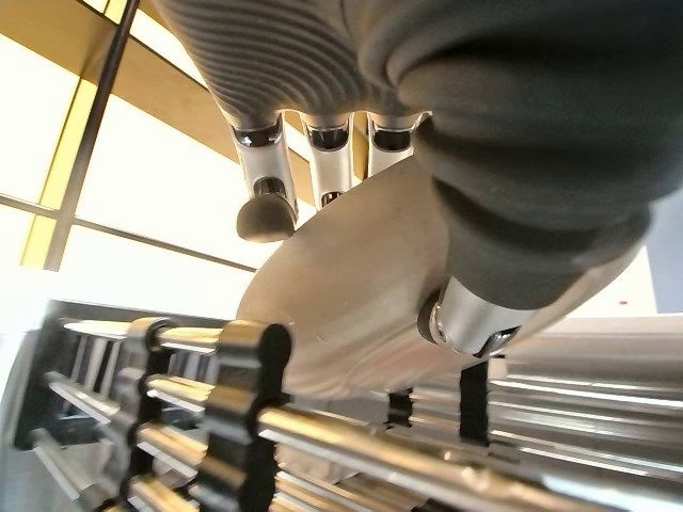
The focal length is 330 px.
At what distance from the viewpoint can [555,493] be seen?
6.3cm

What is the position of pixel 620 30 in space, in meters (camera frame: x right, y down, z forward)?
(0.032, -0.029, 0.039)

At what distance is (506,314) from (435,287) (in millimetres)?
26

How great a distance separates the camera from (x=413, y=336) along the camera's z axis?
0.391 ft

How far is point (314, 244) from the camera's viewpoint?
112mm

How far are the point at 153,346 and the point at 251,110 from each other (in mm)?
125

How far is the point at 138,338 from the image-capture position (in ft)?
0.53

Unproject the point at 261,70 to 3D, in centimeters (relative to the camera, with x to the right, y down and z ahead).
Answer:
(-2.0, -4.8, 7.8)

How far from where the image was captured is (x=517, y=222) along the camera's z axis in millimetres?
59

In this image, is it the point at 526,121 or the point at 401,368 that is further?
the point at 401,368

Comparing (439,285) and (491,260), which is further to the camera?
(439,285)

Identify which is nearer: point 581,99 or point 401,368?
point 581,99

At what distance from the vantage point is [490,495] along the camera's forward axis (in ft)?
0.22

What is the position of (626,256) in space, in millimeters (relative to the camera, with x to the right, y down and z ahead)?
(61, -4, 74)

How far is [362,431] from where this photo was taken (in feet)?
0.29

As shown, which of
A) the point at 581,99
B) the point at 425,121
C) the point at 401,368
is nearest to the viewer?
the point at 581,99

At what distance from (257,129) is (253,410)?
0.09 meters

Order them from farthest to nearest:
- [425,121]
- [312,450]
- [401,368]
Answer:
[401,368] → [312,450] → [425,121]

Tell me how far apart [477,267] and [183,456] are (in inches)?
4.98

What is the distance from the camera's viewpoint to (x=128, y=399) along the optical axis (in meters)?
0.15

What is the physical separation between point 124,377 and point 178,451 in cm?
5.5

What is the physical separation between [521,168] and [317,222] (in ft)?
0.23

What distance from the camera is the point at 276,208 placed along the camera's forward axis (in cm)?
11.3
